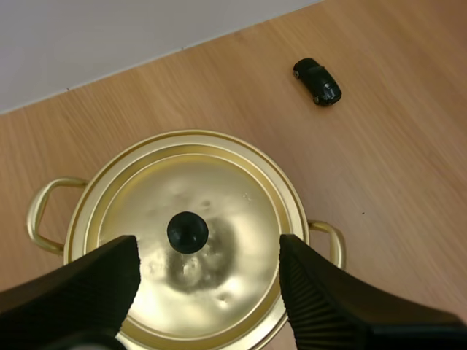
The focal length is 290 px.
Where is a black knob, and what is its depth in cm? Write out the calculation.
Location: (187, 232)
Edge pixels: (172, 218), (201, 247)
Size in pixels = sqrt((201 - 172)^2 + (247 - 218)^2) = 41 px
Physical size: about 2.6 cm
Depth = focal length * physical size / size in pixels = 290 * 2.6 / 41 = 18.4 cm
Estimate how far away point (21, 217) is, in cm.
26.9
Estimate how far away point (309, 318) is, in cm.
8.4
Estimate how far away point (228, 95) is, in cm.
32.9
